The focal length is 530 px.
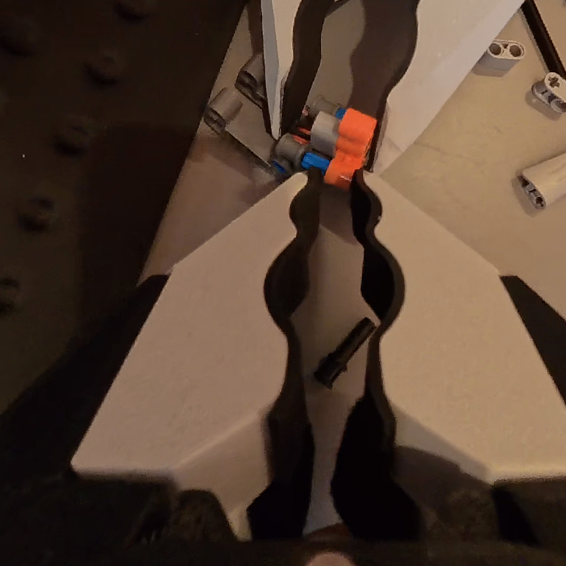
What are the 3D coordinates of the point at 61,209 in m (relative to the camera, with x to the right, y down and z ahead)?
(-0.057, -0.021, 0.143)

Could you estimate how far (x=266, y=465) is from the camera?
0.075 m

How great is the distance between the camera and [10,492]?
0.222 ft

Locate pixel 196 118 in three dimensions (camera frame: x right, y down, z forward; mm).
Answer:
(-26, -52, 161)

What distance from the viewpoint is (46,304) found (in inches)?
5.55

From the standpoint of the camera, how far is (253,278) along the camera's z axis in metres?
0.094

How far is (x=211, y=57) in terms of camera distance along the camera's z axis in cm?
16.0

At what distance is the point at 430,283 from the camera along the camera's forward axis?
0.297 feet

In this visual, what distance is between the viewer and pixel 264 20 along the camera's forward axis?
5.63 inches

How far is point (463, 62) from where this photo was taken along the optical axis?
126 millimetres

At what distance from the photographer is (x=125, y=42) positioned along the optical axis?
0.148m
